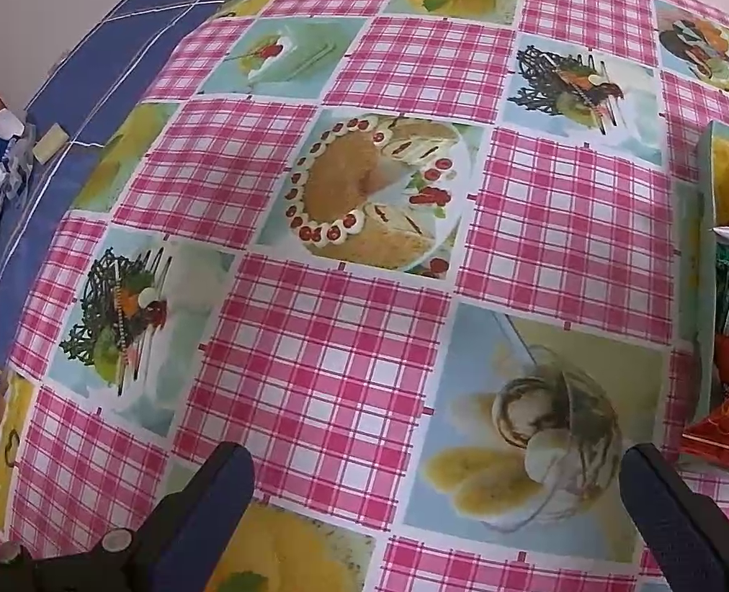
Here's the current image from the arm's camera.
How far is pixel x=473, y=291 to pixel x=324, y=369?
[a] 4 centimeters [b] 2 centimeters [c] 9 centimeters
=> c
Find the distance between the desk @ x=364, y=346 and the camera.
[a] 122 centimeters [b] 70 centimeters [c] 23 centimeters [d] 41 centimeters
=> c
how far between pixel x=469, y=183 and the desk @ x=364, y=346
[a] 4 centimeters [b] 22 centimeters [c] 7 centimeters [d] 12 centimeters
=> d
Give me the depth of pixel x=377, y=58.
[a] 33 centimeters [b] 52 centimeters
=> a
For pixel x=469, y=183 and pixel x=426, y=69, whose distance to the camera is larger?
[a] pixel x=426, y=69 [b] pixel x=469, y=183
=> a
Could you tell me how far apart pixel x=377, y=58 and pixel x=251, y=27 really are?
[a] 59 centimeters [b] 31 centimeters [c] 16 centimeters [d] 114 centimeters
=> c
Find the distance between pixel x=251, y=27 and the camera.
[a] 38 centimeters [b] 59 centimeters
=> a
